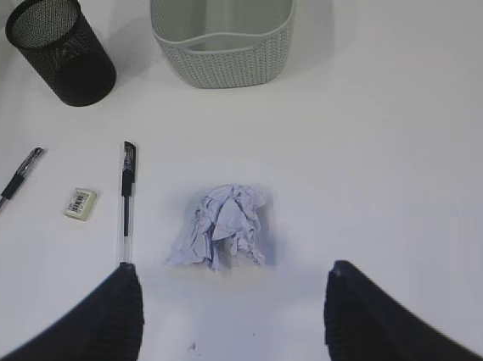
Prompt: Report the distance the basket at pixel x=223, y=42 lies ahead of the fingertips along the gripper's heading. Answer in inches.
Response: 13.2 in.

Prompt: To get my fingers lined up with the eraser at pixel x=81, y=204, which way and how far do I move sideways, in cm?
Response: 15.5 cm left, approximately.

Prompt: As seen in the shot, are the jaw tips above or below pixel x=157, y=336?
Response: The jaw tips appear above pixel x=157, y=336 in the shot.

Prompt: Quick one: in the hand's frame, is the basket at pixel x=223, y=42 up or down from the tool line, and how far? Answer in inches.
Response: It's 1.3 in up in the gripper's frame.

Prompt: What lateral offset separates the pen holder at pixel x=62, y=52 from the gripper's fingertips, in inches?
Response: 6.6 in left, more or less.

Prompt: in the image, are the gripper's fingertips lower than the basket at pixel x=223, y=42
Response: Yep.

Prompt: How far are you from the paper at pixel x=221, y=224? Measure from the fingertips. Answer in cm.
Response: I estimate 26.5 cm.

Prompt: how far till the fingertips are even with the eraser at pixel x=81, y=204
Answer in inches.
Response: Approximately 12.0 in.

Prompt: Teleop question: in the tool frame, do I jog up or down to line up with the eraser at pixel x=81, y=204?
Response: Move the gripper down.

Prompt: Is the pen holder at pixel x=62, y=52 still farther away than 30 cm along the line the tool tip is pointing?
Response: Yep.

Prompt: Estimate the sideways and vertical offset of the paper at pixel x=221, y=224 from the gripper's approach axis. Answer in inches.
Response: It's 0.1 in left and 4.6 in down in the gripper's frame.

